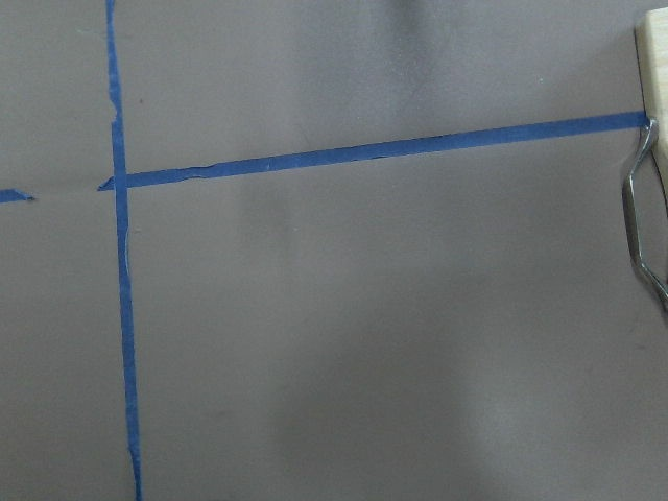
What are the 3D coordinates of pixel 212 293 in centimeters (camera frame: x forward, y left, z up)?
(34.2, 8.7, -3.2)

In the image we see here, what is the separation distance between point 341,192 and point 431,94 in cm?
8.7

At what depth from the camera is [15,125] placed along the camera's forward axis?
0.375 meters

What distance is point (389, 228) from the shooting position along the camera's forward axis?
32.1 cm

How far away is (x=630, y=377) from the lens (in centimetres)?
29.3

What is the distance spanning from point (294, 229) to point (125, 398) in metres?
0.176

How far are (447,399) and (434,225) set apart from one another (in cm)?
11.3

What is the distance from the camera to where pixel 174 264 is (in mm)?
347

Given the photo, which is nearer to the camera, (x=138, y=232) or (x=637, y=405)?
(x=637, y=405)

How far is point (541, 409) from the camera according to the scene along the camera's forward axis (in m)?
0.302

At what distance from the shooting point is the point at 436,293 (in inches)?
12.40

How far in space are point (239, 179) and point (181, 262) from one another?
73 mm

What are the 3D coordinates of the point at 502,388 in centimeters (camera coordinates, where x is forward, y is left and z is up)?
(30.6, -10.6, -8.9)

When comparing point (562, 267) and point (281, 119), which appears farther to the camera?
point (281, 119)

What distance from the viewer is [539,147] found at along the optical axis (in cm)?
30.6

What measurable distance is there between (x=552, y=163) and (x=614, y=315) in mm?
101

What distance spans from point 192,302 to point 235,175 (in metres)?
0.095

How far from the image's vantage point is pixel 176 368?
0.345 m

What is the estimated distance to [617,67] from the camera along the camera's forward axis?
11.78 inches

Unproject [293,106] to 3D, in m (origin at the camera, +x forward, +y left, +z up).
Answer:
(0.336, 0.029, 0.099)

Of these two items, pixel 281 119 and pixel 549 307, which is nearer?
pixel 549 307
